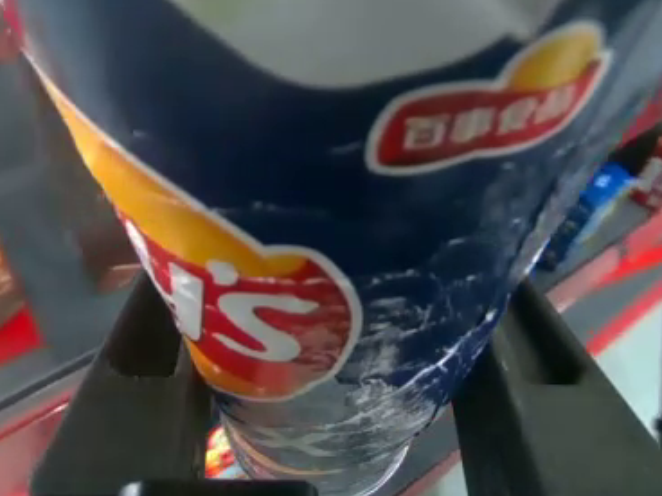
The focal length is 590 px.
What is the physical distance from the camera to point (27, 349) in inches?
9.61

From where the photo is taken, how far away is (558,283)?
80.8 centimetres

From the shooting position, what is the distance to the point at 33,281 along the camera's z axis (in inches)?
10.36

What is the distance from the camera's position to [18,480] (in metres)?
0.24

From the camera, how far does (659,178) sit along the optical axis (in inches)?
35.03

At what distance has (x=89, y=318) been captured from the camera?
10.19 inches

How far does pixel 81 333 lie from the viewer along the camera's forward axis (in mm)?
254

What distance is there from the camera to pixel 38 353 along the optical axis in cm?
24.5

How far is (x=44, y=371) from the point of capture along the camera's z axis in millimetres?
241
